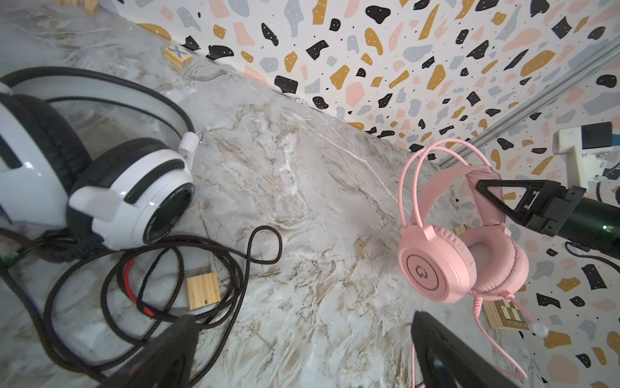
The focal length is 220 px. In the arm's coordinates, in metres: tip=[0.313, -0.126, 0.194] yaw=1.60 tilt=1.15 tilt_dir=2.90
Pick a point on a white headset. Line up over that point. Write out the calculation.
White headset: at (128, 193)
Going straight down, the gripper lands at: (214, 353)
Offset right in the image ≈ -0.102 m
Offset up in the image ≈ 0.091 m
Image right, in the arm's axes = (cos(yaw), sin(yaw)) = (cos(1.60), sin(1.60)) = (-0.029, 1.000)
Image up, in the arm's axes = (-sin(yaw), cos(yaw)) = (-1.000, -0.029)
Move = offset right · image right + offset up · image up = -0.102 · (-0.029, 1.000) + 0.091 · (-1.000, -0.029) = (-0.088, -0.105) m
Target = tip + move = (0.313, -0.126) + (-0.088, -0.105) = (0.225, -0.231) m
Distance to move = √((-0.088)² + (-0.105)²) = 0.137 m
Lined up before the move (within 0.02 m)? 0.137 ≥ 0.02, so no
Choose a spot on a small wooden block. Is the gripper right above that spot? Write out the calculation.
Small wooden block: at (203, 287)
Going straight down, the gripper lands at: (214, 353)
Offset right in the image ≈ -0.026 m
Offset up in the image ≈ 0.055 m
Image right, in the arm's axes = (cos(yaw), sin(yaw)) = (cos(1.60), sin(1.60)) = (-0.029, 1.000)
Image up, in the arm's axes = (-sin(yaw), cos(yaw)) = (-1.000, -0.029)
Move = offset right · image right + offset up · image up = -0.026 · (-0.029, 1.000) + 0.055 · (-1.000, -0.029) = (-0.054, -0.028) m
Target = tip + move = (0.313, -0.126) + (-0.054, -0.028) = (0.259, -0.154) m
Distance to move = √((-0.054)² + (-0.028)²) = 0.061 m
Lined up (within 0.02 m)? 0.061 ≥ 0.02, so no
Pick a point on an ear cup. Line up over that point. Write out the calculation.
Ear cup: at (115, 160)
Going straight down, the gripper lands at: (214, 353)
Offset right in the image ≈ -0.118 m
Offset up in the image ≈ 0.110 m
Image right, in the arm's axes = (cos(yaw), sin(yaw)) = (cos(1.60), sin(1.60)) = (-0.029, 1.000)
Image up, in the arm's axes = (-sin(yaw), cos(yaw)) = (-1.000, -0.029)
Move = offset right · image right + offset up · image up = -0.118 · (-0.029, 1.000) + 0.110 · (-1.000, -0.029) = (-0.107, -0.121) m
Target = tip + move = (0.313, -0.126) + (-0.107, -0.121) = (0.206, -0.247) m
Distance to move = √((-0.107)² + (-0.121)²) = 0.162 m
Lined up before the move (within 0.02 m)? 0.162 ≥ 0.02, so no
